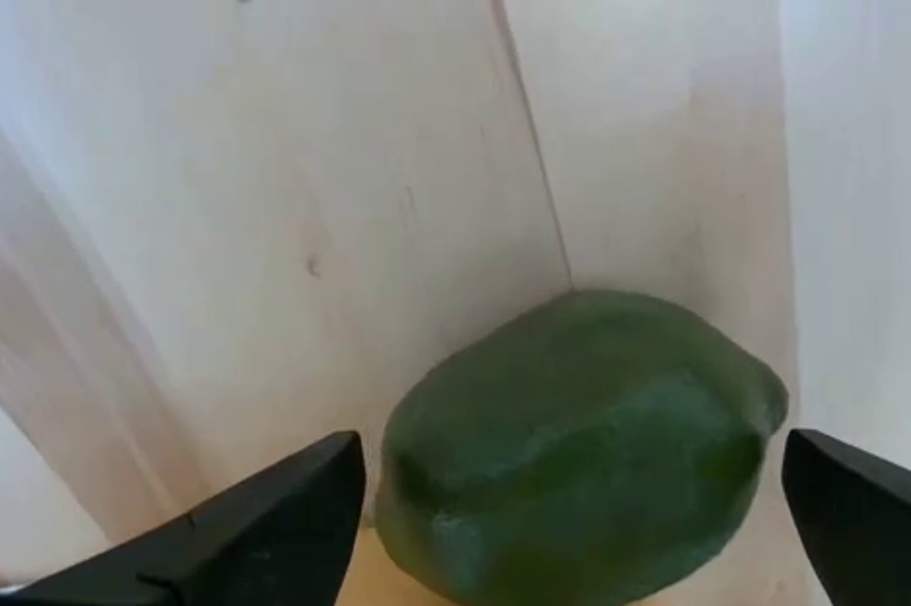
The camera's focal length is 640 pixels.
fingers-to-green oblong fruit at (x=575, y=437) vertical offset, gripper frame (cm; positive means down): -0.9
the green oblong fruit at (x=575, y=437) distance from lens (cm): 9.8
